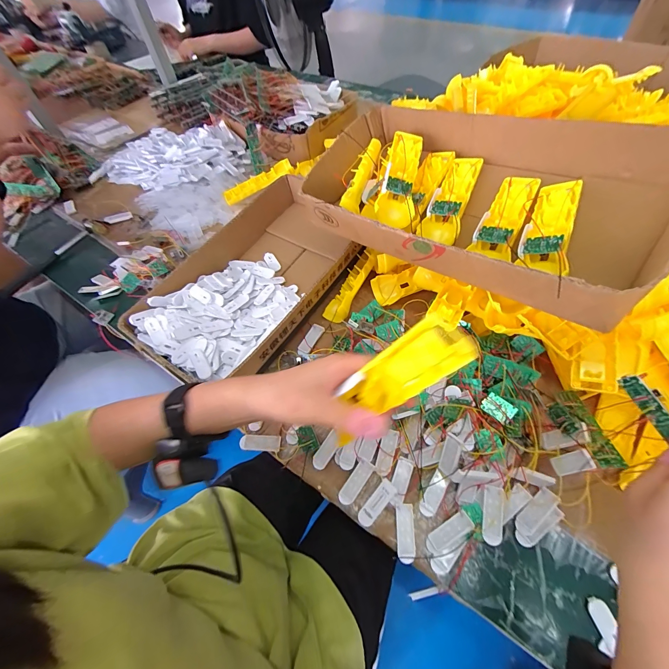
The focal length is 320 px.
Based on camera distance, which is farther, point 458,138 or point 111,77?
point 111,77

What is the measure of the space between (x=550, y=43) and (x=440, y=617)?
2.044 m

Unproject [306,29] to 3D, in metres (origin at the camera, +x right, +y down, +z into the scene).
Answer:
(-0.110, -1.215, 1.258)

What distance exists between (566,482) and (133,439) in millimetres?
492

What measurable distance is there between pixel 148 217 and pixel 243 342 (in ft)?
1.522

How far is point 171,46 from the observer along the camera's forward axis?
140.1 centimetres

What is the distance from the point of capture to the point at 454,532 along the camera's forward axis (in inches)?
13.99

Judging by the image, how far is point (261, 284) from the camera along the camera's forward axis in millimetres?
557

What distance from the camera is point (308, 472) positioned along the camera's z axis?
0.414 metres

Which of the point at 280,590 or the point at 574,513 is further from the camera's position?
the point at 280,590

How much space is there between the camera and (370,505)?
38.3cm

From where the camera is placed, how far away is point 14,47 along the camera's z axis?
149.9 centimetres

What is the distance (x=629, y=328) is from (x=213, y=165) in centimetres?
88.2

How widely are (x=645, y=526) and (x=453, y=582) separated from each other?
8.38 inches

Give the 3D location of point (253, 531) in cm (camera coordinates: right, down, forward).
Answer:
(-13.1, 31.7, 50.8)

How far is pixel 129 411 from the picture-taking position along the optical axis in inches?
12.38

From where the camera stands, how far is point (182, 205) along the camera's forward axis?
0.704 meters

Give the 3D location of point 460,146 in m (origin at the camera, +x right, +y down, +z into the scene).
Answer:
(0.188, -0.280, 0.471)

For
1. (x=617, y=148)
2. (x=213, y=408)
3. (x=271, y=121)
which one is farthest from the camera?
(x=271, y=121)

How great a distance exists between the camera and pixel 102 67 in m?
1.258

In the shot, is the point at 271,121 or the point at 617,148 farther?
the point at 271,121

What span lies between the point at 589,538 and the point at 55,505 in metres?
0.533

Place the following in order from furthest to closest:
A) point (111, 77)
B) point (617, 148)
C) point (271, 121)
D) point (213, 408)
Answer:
point (111, 77), point (271, 121), point (617, 148), point (213, 408)
